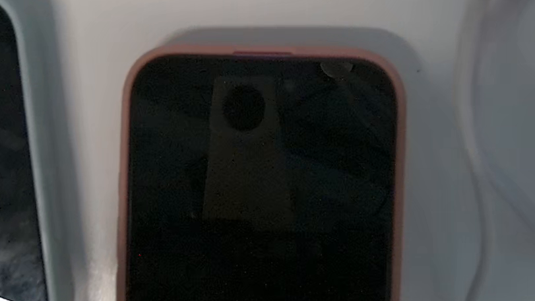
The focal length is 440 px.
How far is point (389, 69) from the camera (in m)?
0.115
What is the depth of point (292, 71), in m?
0.117
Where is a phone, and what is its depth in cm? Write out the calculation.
Pixel: (264, 137)
Opposite edges: (119, 269), (396, 276)
Span in pixels = sqrt((396 - 119)^2 + (276 - 269)^2) = 277 px
True span: about 7.3 cm
Distance from the camera = focal length * true span / span in pixels = 440 * 7.3 / 277 = 11.6 cm
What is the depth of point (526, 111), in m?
0.126
